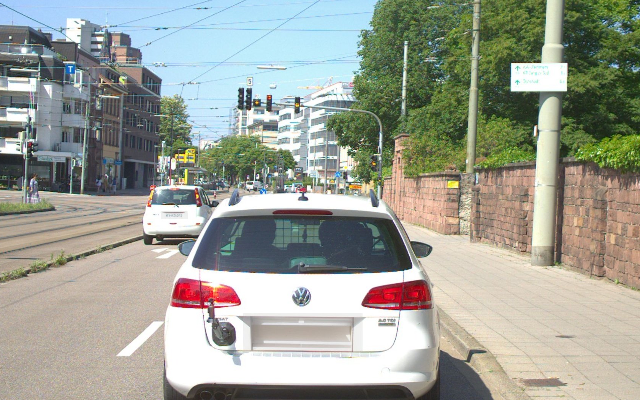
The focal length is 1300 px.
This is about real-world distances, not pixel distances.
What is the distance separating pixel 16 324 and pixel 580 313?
6196mm

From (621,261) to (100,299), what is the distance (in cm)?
807

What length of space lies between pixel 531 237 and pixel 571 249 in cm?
419

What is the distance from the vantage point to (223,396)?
701 centimetres

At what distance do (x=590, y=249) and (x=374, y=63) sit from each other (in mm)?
58561

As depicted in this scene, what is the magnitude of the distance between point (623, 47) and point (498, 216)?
31.4 m

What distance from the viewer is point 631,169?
19317 millimetres

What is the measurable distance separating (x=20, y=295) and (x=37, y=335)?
4463 millimetres

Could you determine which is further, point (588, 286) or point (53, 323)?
point (588, 286)

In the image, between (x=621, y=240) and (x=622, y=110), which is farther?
(x=622, y=110)

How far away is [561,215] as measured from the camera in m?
24.6

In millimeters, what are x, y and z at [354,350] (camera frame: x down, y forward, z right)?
(830, 7249, 191)

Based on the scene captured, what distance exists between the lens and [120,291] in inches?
707

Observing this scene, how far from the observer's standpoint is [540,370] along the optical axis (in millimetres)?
10473

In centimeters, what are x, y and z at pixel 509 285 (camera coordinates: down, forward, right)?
(118, 1796, 261)

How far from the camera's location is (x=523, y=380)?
10103 mm

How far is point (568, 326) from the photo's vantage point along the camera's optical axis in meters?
13.3

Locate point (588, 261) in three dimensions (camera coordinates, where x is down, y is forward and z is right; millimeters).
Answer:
(1055, 22248, 4584)

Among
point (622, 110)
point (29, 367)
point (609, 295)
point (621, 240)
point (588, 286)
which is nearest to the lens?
point (29, 367)

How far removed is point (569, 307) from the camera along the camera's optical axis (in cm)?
1495

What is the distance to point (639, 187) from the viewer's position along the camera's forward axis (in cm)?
1892

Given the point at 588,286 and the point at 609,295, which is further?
the point at 588,286

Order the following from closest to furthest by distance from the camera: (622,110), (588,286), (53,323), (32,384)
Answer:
(32,384), (53,323), (588,286), (622,110)
